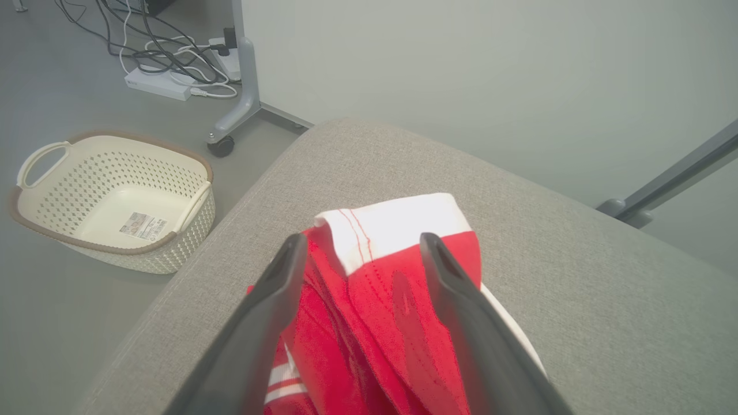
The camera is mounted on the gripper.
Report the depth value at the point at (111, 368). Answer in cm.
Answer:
Maybe 18.5 cm.
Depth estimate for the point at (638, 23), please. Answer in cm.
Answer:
40.0 cm or so.
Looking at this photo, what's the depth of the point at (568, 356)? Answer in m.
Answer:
The depth is 0.239 m.
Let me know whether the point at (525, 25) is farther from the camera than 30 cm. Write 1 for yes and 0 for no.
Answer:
1
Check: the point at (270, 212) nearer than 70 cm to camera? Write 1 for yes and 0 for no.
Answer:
1
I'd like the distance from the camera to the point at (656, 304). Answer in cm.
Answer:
Around 30.2 cm.
